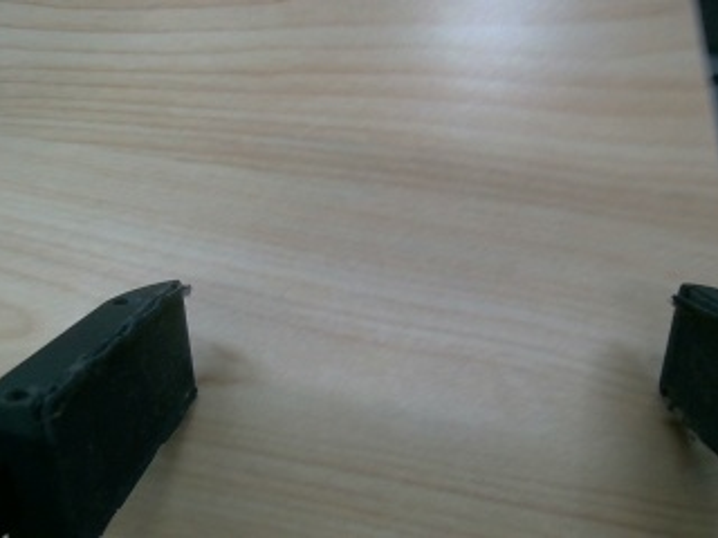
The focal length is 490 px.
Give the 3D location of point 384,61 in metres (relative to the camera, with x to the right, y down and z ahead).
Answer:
(0.008, -0.062, 0.145)

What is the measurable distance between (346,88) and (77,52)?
0.275 feet

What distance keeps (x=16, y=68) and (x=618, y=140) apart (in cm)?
17.5

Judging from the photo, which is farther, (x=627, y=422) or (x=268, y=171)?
(x=268, y=171)

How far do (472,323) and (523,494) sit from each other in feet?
0.12

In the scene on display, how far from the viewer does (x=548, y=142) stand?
0.13 meters

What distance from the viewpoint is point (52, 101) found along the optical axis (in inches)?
5.63

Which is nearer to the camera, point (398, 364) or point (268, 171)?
point (398, 364)

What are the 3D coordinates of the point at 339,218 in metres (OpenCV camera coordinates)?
(-0.005, -0.013, 0.122)

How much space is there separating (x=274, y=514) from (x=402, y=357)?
40mm

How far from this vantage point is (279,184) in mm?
127

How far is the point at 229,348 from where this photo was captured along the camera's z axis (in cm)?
10.8

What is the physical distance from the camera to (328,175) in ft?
0.42

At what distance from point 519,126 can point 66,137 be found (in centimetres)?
12.4

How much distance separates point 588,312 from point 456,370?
3.4 cm

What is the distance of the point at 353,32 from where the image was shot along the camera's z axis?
152 mm

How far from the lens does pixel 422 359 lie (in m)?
0.10

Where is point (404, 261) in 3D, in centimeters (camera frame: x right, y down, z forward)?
(1.1, -0.2, 11.6)

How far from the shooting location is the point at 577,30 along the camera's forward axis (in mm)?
148

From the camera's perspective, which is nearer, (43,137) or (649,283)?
(649,283)

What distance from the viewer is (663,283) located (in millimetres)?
112
